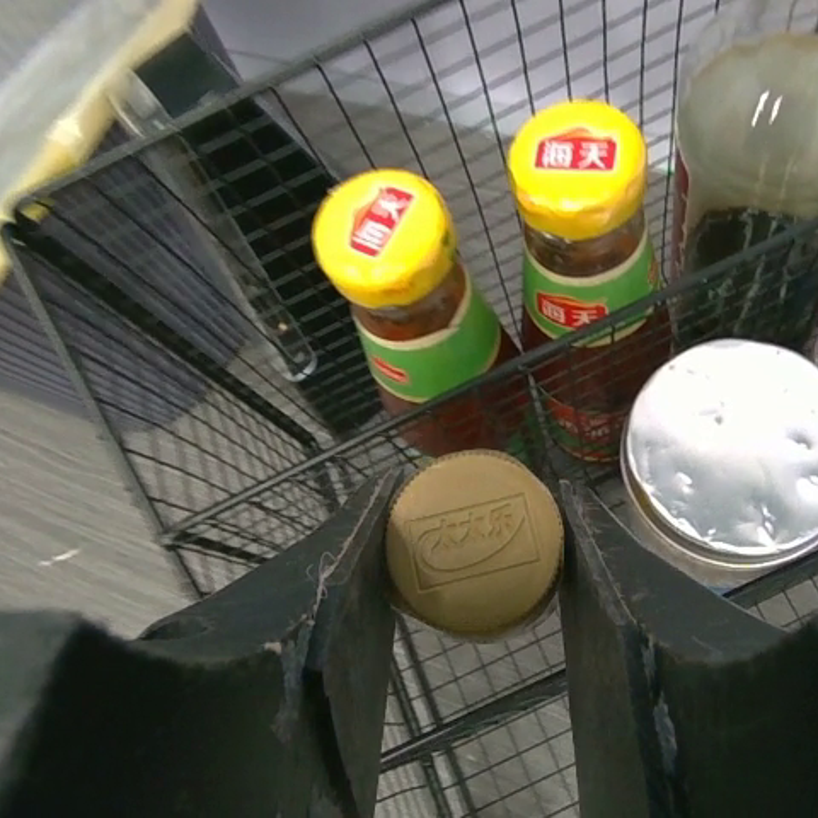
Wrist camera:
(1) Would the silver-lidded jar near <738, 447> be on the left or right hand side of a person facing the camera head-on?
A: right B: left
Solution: B
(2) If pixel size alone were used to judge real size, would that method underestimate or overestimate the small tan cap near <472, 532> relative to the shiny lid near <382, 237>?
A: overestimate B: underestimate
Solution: A
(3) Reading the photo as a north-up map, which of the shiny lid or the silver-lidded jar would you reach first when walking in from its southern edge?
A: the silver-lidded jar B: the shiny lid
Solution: A
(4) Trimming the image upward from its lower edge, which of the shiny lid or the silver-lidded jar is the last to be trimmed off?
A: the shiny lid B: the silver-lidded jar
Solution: A
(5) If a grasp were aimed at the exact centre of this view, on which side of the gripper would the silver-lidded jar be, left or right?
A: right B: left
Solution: A
